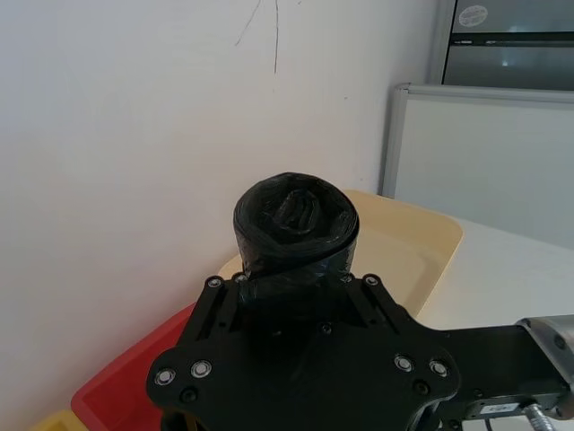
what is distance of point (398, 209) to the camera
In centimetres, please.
Approx. 67.3 centimetres.
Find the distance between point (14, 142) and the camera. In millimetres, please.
Approx. 274 millimetres.
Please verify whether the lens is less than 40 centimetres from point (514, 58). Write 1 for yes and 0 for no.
0
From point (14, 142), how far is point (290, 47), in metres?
Approx. 0.367 metres.
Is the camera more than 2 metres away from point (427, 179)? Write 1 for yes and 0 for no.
0
